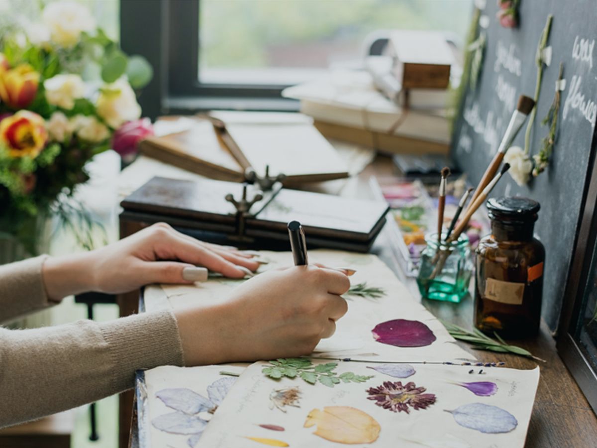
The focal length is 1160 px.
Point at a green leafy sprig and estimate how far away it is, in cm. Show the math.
Pixel: (310, 372)
Opposite edges: (263, 367), (372, 377)
Size in the image = sqrt((372 - 263)**2 + (377 - 367)**2) = 109 px
Physical size ~ 9.1 cm
Distance = focal length * physical size / size in the image = 1160 * 9.1 / 109 = 96.8 cm
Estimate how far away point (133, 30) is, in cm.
183.7
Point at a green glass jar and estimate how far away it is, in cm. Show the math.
Pixel: (445, 269)
Opposite edges: (441, 299), (444, 235)
Size in the image = sqrt((444 - 441)**2 + (299 - 235)**2) = 64 px
Physical size ~ 6.4 cm
Distance = focal length * physical size / size in the image = 1160 * 6.4 / 64 = 116.0 cm
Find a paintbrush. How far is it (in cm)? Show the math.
Pixel: (467, 219)
Opposite edges: (429, 279), (505, 163)
Size in the image = sqrt((505 - 429)**2 + (279 - 163)**2) = 139 px
Physical size ~ 13.6 cm
Distance = focal length * physical size / size in the image = 1160 * 13.6 / 139 = 113.5 cm
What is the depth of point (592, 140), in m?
1.05
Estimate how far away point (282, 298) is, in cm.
100.5
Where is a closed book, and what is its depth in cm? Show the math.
Pixel: (381, 140)
Opposite edges: (315, 126), (447, 152)
Size in the image = sqrt((447 - 315)**2 + (152 - 126)**2) = 135 px
Physical size ~ 19.5 cm
Distance = focal length * physical size / size in the image = 1160 * 19.5 / 135 = 167.6 cm
